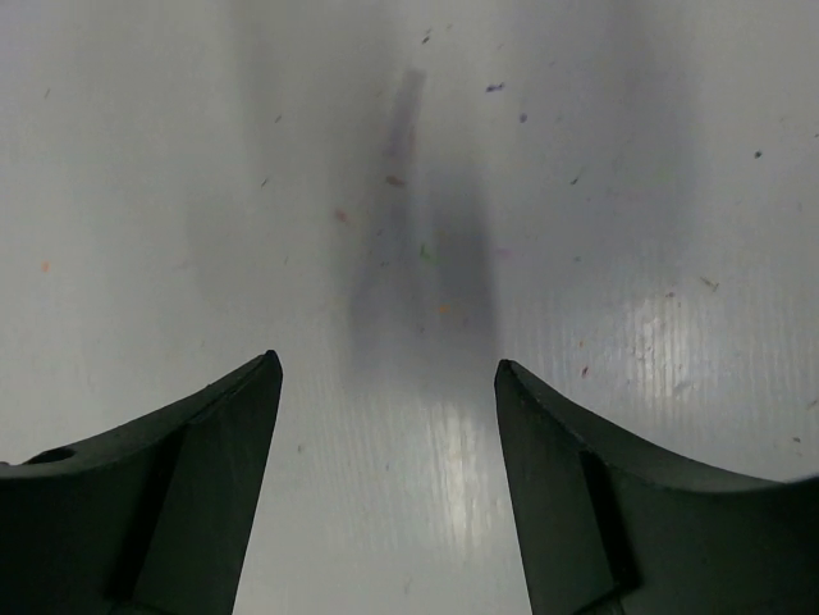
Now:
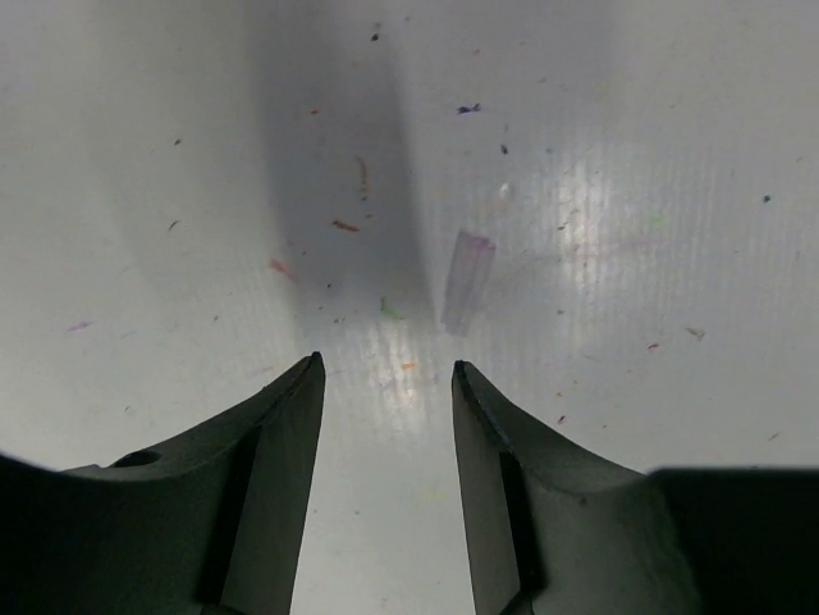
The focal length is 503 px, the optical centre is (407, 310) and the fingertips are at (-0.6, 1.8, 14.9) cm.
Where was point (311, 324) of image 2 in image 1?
[361, 267]
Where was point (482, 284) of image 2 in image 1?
[506, 232]
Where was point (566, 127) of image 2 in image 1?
[573, 100]
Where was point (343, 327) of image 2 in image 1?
[387, 270]
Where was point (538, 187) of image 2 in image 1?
[551, 148]
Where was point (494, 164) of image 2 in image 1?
[514, 130]
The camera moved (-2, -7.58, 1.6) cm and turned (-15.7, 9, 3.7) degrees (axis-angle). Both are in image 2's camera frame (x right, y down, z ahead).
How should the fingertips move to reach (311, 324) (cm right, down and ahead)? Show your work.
Match in image 1: (361, 267)
Lens distortion: small
Corrected for the turn = (361, 267) rotated by (15.7, -9, -3.7) degrees = (266, 124)
Disparity in y = 124 - 324 = -200 px
Pixels from centre = 124 - 310 = -186 px
Depth = (focal length × move down - pixels from centre × move ahead) / disparity = (503 × (-7.58) - (-186) × 1.6) / (-200) = (-3812.74 - (-297.6)) / (-200) = -3515.14 / (-200) = 17.6 cm
Right of the camera = (x - centre x) × depth / focal length = (311 - 407) × 17.6 / 503 = -3.4 cm
Down from the camera = (y - centre y) × depth / focal length = (324 - 310) × 17.6 / 503 = 0.5 cm
Offset = (right, down, depth) - fingertips = (-3.4, 0.5, 17.6) - (-0.6, 1.8, 14.9) = (-2.8, -1.3, 2.7) cm
Between the fingers? no
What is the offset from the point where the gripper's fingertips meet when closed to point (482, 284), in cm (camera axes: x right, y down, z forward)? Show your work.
Match in image 1: (506, 232)
Lens distortion: small
Corrected for the turn = (506, 232) rotated by (15.7, -9, -3.7) degrees = (420, 79)
Disparity in y = 79 - 284 = -205 px
Pixels from centre = 79 - 310 = -231 px
Depth = (focal length × move down - pixels from centre × move ahead) / disparity = (503 × (-7.58) - (-231) × 1.6) / (-205) = (-3812.74 - (-369.6)) / (-205) = -3443.14 / (-205) = 16.8 cm
Right of the camera = (x - centre x) × depth / focal length = (482 - 407) × 16.8 / 503 = 2.5 cm
Down from the camera = (y - centre y) × depth / focal length = (284 - 310) × 16.8 / 503 = -0.9 cm
Offset = (right, down, depth) - fingertips = (2.5, -0.9, 16.8) - (-0.6, 1.8, 14.9) = (3.1, -2.7, 1.9) cm
Between the fingers? no
